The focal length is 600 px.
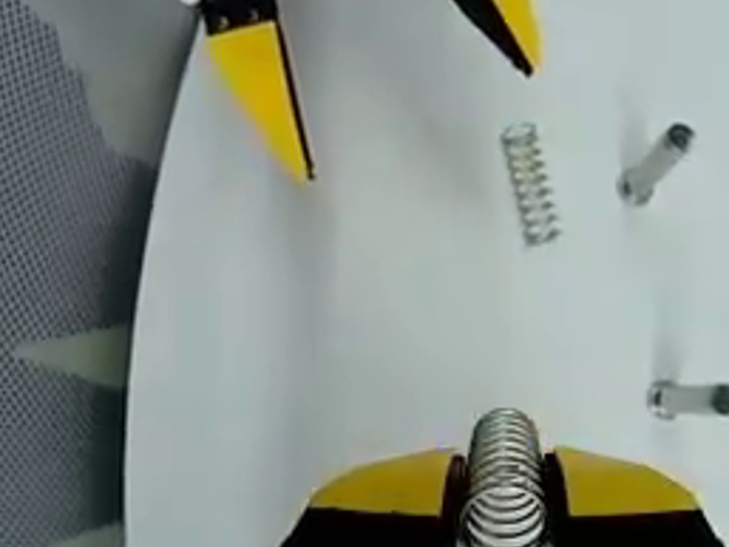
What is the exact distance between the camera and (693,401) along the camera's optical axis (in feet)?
0.607

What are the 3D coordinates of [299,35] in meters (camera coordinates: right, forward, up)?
(-0.036, 0.282, 0.116)

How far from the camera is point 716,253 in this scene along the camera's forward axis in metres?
0.235

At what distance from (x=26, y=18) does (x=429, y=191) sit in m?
0.198

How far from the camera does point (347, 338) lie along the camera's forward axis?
24.8 centimetres

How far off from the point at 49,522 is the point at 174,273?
0.136 meters

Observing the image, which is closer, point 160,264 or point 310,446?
point 310,446

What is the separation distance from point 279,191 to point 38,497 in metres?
0.184

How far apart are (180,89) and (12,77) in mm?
103

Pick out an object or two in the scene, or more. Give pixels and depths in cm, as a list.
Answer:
- held spring (503, 483): 11.5 cm

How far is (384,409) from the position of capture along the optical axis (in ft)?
0.786

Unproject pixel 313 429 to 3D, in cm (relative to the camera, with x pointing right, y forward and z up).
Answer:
(-2.2, 24.2, -6.4)

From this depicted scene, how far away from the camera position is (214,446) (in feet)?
0.806

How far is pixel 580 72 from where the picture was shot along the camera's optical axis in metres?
0.260

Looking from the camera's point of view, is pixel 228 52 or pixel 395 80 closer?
pixel 228 52

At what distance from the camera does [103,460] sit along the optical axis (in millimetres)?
271

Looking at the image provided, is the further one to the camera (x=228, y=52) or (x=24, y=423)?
(x=24, y=423)

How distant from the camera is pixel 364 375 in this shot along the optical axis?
0.799 ft
